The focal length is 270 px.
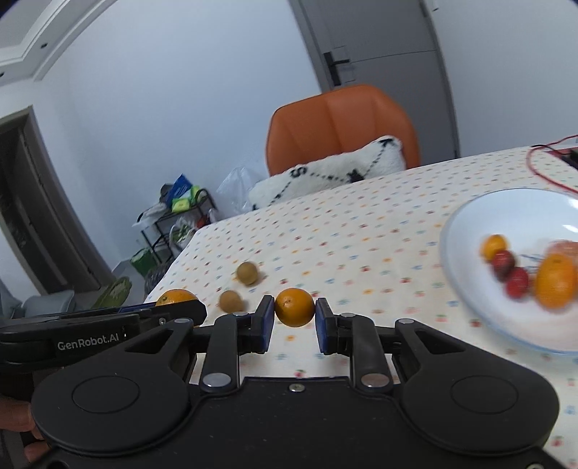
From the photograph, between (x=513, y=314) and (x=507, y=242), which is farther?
(x=507, y=242)

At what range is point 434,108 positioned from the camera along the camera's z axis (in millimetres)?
1532

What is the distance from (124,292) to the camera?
2025mm

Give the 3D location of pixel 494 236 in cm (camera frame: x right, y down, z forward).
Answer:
(17.8, -0.1, 19.6)

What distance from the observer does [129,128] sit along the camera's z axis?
172.7cm

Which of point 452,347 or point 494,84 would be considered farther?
point 494,84

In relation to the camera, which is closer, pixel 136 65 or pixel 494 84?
pixel 494 84

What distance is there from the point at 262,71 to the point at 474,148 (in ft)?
4.846

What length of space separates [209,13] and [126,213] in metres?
1.843

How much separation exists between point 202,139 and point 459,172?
1.795m

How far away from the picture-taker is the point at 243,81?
61.25 inches

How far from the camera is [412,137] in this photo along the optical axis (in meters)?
0.740

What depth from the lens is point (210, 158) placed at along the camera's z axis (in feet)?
6.067

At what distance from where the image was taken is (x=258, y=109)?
165.5 centimetres

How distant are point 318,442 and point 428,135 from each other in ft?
6.534

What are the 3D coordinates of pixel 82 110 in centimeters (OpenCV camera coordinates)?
(-190.4, -113.4, 161.5)

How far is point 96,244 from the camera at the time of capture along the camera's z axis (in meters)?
2.199

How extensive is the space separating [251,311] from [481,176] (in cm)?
38.6

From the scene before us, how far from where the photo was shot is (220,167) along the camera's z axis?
188.1 cm

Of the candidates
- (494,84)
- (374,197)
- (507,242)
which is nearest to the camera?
(507,242)

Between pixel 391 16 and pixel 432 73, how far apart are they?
1.588ft

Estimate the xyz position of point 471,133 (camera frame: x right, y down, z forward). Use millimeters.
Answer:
(1129, -674, 1381)

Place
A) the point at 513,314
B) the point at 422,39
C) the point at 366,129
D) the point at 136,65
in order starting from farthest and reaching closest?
the point at 136,65, the point at 422,39, the point at 366,129, the point at 513,314
